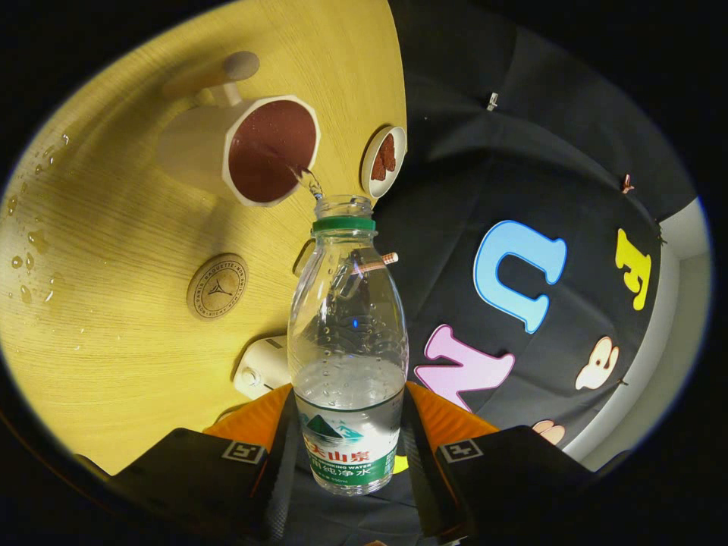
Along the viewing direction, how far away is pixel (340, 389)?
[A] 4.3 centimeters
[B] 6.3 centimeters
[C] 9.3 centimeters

C

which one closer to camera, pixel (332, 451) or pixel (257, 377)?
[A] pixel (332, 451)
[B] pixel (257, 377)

A

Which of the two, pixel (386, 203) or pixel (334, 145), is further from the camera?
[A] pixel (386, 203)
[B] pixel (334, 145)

A

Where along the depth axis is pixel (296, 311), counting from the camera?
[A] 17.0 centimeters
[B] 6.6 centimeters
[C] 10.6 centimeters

C

